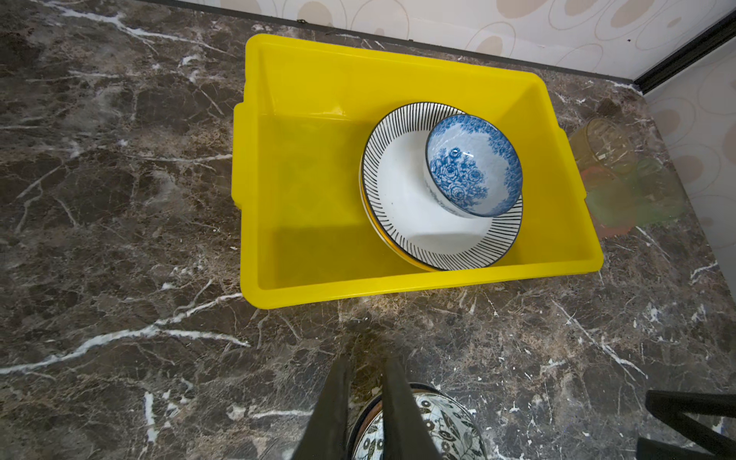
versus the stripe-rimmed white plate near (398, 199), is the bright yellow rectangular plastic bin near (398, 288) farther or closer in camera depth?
closer
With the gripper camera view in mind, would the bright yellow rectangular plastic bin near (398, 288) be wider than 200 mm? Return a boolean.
true
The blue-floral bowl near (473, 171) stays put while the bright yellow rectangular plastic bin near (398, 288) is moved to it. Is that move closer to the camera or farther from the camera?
farther
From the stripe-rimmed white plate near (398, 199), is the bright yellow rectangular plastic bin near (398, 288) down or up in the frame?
down
